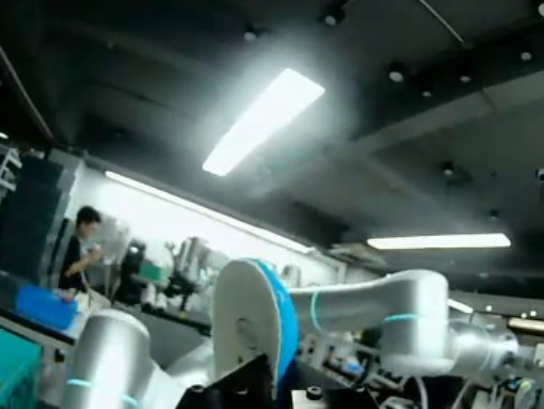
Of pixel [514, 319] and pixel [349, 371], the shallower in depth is pixel [349, 371].
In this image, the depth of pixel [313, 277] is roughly 4.86 meters.
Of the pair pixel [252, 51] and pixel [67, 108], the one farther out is pixel [67, 108].
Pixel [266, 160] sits 3.70 meters from the camera.
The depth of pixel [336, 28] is 1.84 meters.
